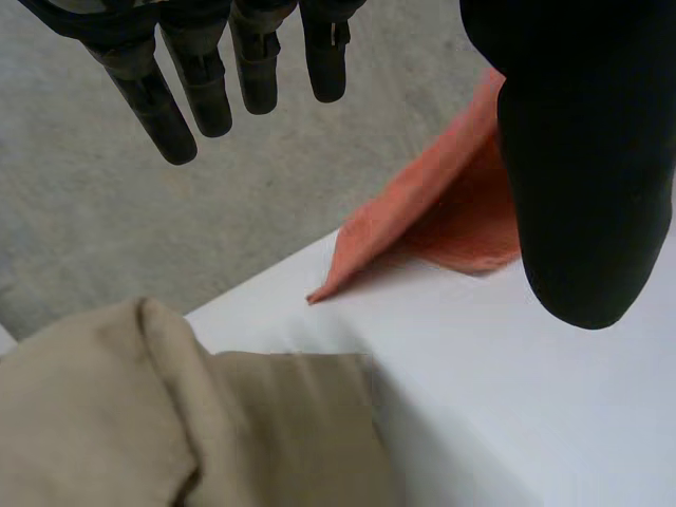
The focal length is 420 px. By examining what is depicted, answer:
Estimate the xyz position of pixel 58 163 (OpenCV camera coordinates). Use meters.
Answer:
(-0.320, -0.107, 0.468)

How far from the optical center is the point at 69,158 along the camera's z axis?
0.470 meters

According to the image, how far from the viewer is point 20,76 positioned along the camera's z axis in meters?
0.438

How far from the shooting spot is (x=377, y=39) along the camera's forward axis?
53.6 cm

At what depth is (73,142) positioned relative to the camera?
0.467 m

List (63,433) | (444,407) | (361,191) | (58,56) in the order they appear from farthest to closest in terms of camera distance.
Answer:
(361,191), (58,56), (444,407), (63,433)

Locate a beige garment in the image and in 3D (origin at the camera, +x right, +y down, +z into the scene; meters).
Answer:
[128, 424], at (-0.099, 0.078, 0.192)

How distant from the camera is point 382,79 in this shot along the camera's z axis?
553 millimetres

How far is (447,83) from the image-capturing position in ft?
1.906

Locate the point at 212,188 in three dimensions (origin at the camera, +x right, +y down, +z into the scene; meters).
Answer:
(-0.160, -0.087, 0.526)

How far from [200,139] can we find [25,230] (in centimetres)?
22.6

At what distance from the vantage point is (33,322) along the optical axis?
0.504m

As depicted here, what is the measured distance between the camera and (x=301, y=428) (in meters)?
0.224

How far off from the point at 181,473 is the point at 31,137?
1.481 feet

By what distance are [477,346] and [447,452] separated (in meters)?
0.073

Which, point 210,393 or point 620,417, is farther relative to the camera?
point 210,393

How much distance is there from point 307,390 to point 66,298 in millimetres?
413

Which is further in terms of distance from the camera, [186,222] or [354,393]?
[186,222]
